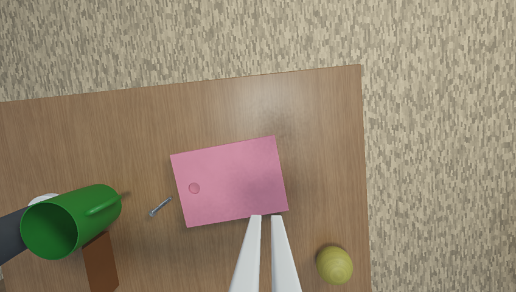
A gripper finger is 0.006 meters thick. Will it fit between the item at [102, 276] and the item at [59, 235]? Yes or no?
Yes.

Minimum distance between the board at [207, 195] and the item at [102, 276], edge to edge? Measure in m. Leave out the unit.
0.173

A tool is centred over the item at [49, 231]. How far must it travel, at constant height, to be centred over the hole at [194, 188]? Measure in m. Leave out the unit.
0.207

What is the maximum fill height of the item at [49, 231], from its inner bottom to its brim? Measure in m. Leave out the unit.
0.121

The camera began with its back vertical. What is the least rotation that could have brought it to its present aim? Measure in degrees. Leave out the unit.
83

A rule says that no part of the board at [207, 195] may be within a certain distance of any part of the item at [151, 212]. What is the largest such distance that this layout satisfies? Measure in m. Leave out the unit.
0.020

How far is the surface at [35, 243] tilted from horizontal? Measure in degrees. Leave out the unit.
90

